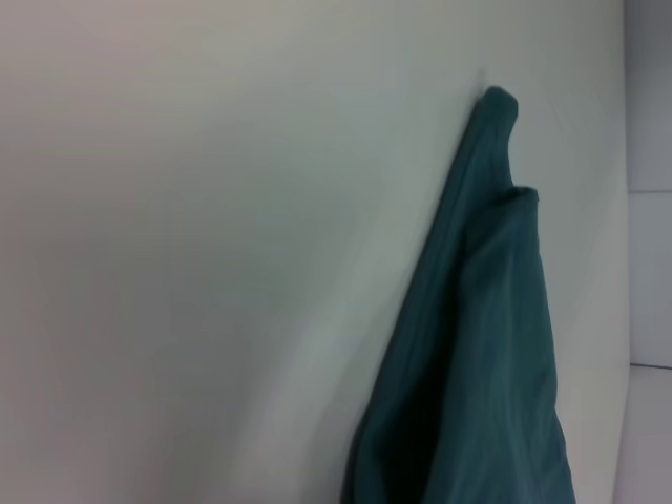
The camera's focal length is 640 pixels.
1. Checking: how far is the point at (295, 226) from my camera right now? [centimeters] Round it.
16 centimeters.
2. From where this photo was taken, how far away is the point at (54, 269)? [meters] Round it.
Approximately 0.10 meters.
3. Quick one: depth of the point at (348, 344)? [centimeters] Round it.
The depth is 19 centimeters.
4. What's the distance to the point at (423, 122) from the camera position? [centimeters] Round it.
The depth is 24 centimeters.
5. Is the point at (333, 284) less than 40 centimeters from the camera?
yes
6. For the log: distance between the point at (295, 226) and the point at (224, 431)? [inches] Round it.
roughly 2 inches
